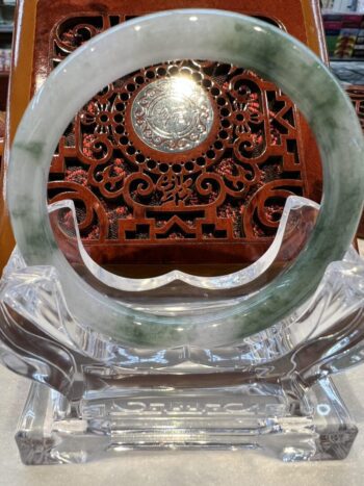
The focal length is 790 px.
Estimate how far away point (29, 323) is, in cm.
16.2
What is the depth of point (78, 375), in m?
0.175
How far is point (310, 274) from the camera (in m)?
0.168
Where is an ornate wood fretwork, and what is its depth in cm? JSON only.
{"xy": [180, 179], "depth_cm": 21.5}
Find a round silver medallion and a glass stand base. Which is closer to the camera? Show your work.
Round silver medallion: pixel (172, 114), depth ≈ 21.4 cm
Glass stand base: pixel (187, 421), depth ≈ 17.2 cm
Compare the depths: 17.2 < 21.4
Closer: glass stand base
